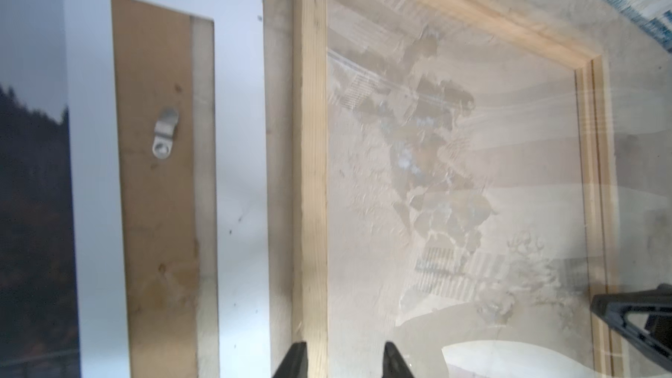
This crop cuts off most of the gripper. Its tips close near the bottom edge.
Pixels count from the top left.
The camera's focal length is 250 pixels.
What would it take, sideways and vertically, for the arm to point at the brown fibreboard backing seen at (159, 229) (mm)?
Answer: Left: 85 mm / up: 29 mm.
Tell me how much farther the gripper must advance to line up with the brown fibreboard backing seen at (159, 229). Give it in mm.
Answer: Approx. 41 mm.
